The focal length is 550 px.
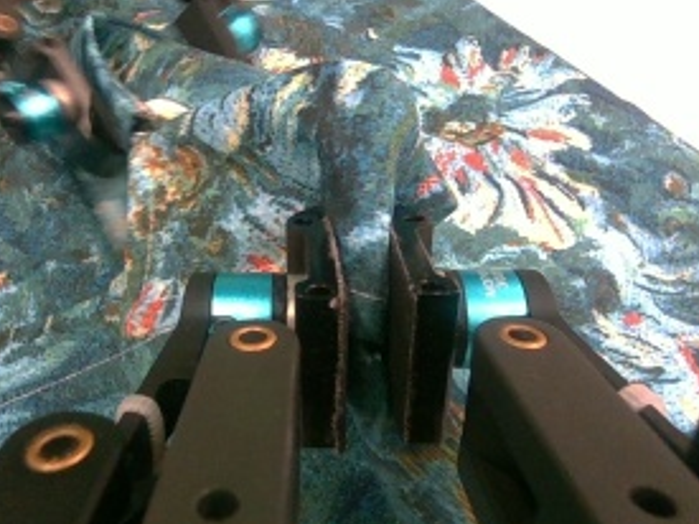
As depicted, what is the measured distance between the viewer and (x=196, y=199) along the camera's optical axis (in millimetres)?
144

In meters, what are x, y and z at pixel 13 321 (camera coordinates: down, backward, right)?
(0.019, -0.165, -0.106)

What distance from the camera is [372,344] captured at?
0.104 meters

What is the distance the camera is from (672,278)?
0.653ft

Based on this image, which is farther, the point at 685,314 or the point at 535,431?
the point at 685,314

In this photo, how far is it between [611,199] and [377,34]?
0.140 metres

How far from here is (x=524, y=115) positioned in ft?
0.793

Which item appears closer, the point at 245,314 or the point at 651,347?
the point at 245,314

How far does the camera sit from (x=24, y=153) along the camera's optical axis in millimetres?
207

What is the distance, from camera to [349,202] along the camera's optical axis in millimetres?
108

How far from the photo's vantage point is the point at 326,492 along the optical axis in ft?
0.436

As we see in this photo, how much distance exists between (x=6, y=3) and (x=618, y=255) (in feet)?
0.692

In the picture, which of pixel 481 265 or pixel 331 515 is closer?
pixel 331 515

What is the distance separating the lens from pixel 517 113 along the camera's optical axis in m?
0.243

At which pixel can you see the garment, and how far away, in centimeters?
[359, 166], 11.1 centimeters

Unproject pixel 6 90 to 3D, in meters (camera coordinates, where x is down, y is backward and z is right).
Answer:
(-0.049, -0.149, -0.098)

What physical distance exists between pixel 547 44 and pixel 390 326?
247 mm

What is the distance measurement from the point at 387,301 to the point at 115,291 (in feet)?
0.364
